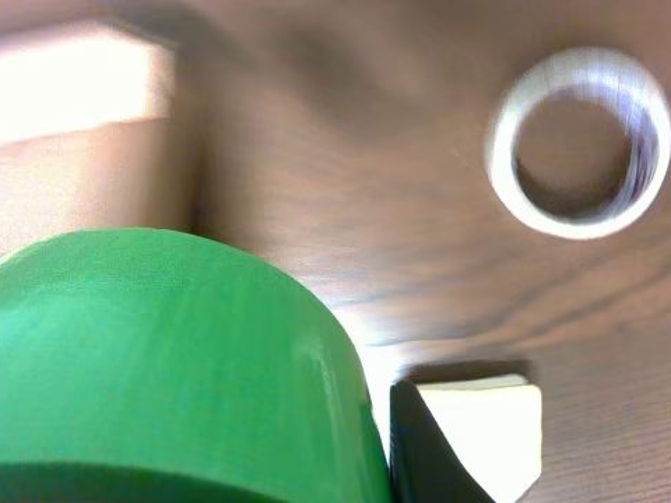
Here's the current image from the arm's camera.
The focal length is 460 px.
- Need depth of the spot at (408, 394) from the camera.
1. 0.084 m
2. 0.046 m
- 1
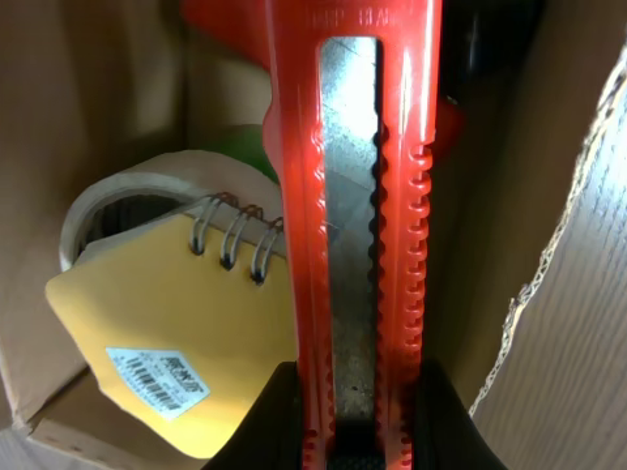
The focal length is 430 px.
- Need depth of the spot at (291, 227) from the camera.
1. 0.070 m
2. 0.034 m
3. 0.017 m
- 1
